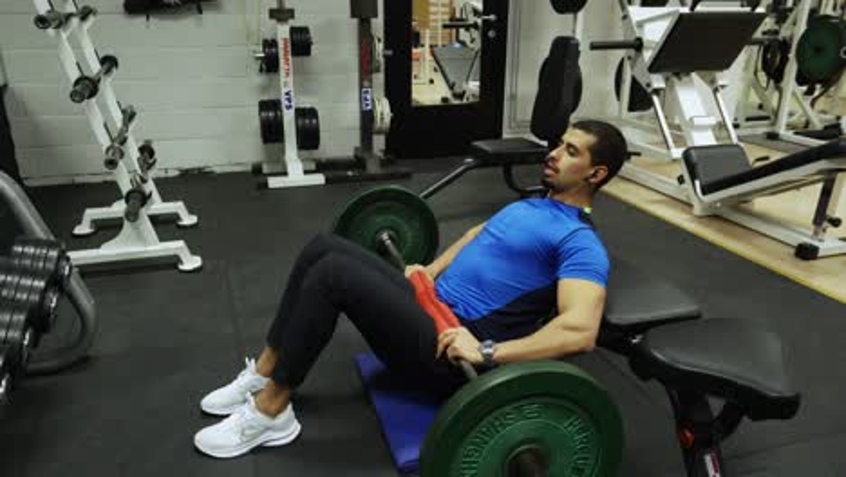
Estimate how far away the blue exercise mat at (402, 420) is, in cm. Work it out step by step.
Endpoints: (366, 352), (414, 473)
Actual size ~ 37.4 cm
Size in the image = sqrt((414 - 366)**2 + (473 - 352)**2) = 130 px
Focal length ~ 660 px
Depth = focal length * actual size / size in the image = 660 * 37.4 / 130 = 189.9 cm
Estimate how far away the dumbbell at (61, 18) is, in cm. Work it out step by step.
Endpoints: (34, 17), (95, 15)
Actual size ~ 24.5 cm
Size in the image = sqrt((95 - 34)**2 + (17 - 15)**2) = 61 px
Depth = focal length * actual size / size in the image = 660 * 24.5 / 61 = 265.1 cm
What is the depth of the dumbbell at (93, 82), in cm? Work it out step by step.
Endpoints: (71, 100), (118, 59)
Actual size ~ 25.3 cm
Size in the image = sqrt((118 - 71)**2 + (100 - 59)**2) = 62 px
Depth = focal length * actual size / size in the image = 660 * 25.3 / 62 = 269.3 cm
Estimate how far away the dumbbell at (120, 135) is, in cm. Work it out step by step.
Endpoints: (130, 105), (109, 170)
Actual size ~ 28.8 cm
Size in the image = sqrt((130 - 109)**2 + (170 - 105)**2) = 68 px
Depth = focal length * actual size / size in the image = 660 * 28.8 / 68 = 279.5 cm
